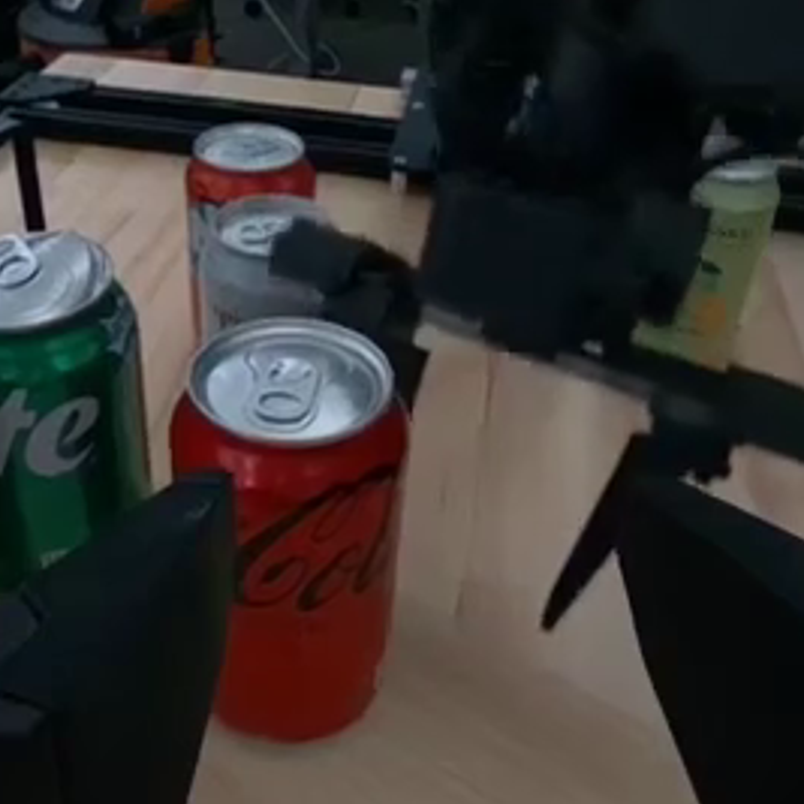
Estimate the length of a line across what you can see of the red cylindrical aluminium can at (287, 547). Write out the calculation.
Actual size ~ 13.4 cm
Endpoints: (287, 320), (287, 739)
Size in the image = 739 - 320 = 419 px
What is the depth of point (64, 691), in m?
0.061
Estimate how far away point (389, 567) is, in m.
0.295
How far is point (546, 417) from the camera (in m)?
0.520
